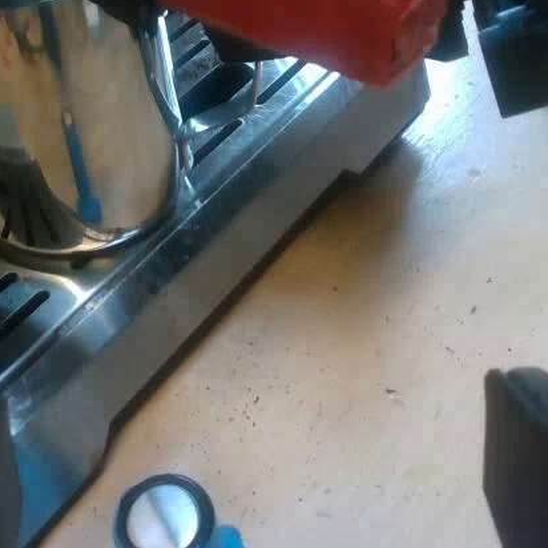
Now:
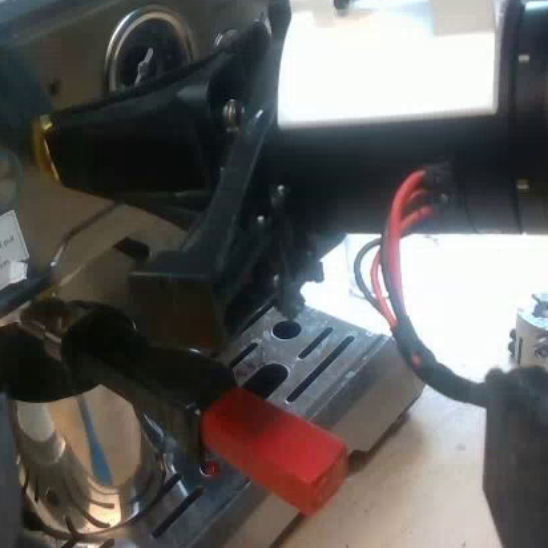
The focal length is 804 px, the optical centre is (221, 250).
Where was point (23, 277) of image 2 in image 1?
out of view
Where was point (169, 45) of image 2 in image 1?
out of view
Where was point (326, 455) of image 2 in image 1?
out of view
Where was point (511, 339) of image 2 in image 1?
hidden
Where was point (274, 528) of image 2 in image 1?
[242, 263]
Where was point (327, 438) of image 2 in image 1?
out of view
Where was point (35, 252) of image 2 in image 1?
out of view
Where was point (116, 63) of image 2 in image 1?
out of view
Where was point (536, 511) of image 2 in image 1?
on the gripper
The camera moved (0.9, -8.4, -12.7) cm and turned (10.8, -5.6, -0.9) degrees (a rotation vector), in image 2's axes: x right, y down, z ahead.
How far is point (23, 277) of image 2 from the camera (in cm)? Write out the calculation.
Same point in image 1: out of view, so can't triangulate
Estimated depth ≈ 27.7 cm
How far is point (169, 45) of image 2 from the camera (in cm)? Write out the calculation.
Same point in image 1: out of view, so can't triangulate
Estimated depth ≈ 29.8 cm
